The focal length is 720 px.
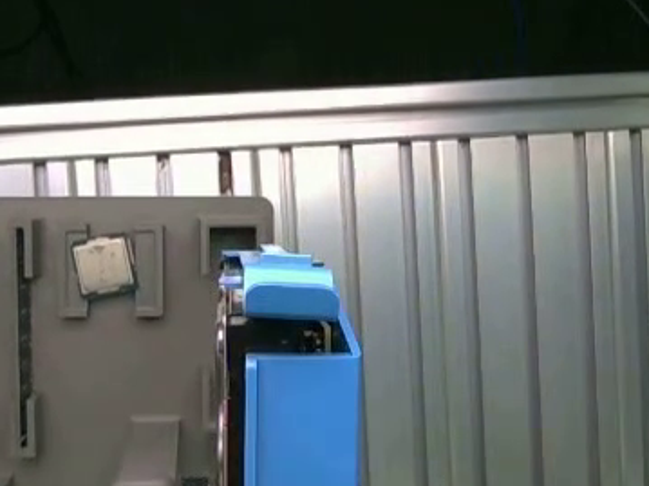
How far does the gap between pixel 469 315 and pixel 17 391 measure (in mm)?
296

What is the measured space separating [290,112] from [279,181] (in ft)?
0.15

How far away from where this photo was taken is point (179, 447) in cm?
40.9

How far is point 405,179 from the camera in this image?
1.584ft

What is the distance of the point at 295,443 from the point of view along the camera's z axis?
0.12m

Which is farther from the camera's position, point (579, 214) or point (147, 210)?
point (579, 214)

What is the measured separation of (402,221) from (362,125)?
68 millimetres

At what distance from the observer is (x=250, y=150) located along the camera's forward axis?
465mm

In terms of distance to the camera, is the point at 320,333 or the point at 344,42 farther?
the point at 344,42

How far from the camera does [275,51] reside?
127.8cm

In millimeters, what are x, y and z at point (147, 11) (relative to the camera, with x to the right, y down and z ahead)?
(-313, -410, 1233)

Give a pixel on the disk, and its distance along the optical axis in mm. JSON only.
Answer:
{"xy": [288, 378], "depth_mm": 122}

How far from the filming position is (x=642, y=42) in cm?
139.9

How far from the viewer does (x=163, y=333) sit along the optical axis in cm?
44.9

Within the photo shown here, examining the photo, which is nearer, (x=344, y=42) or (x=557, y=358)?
(x=557, y=358)

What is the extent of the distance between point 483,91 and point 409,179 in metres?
0.08

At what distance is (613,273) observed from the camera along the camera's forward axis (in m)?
0.51

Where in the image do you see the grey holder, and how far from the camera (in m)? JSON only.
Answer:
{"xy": [24, 389], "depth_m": 0.424}

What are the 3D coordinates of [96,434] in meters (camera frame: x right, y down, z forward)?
(-0.146, 0.123, 0.446)
